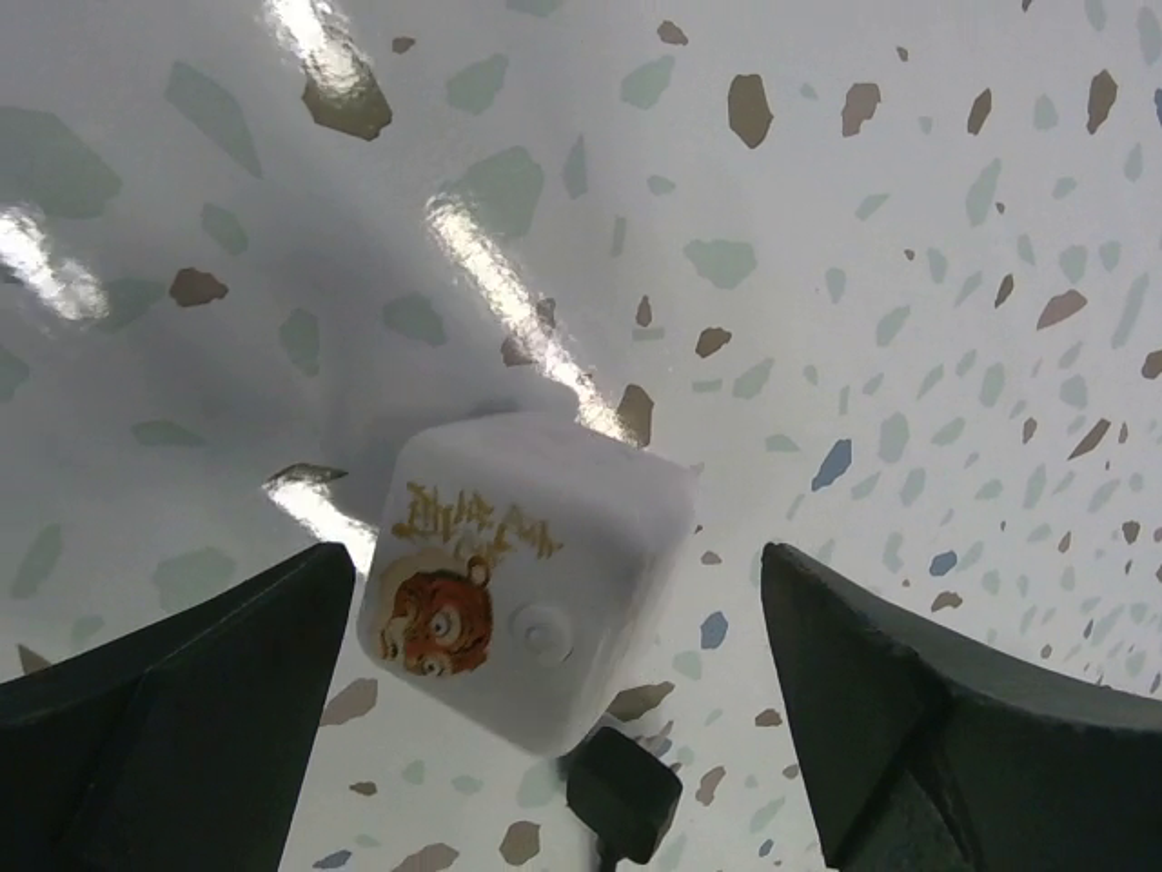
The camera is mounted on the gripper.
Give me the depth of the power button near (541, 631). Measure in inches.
5.3 inches.
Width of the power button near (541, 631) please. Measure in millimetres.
11 millimetres.
